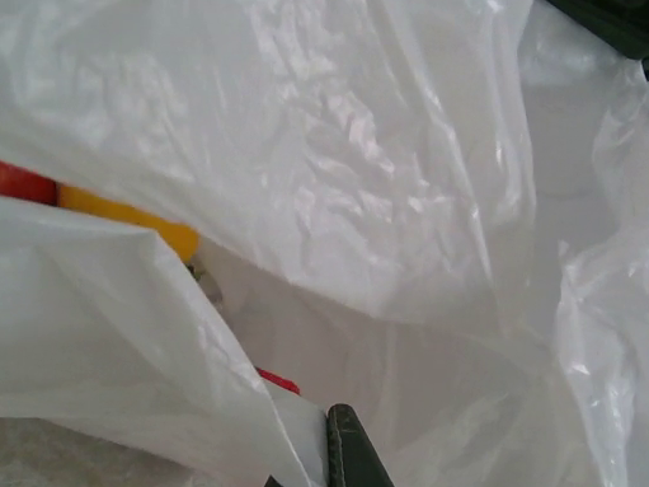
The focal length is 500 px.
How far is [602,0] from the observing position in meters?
0.195

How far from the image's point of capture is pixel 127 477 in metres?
0.245

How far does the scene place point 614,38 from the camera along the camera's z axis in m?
0.203

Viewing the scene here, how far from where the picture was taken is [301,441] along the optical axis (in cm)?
7.5

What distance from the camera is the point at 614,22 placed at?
0.644 feet

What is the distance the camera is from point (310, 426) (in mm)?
81
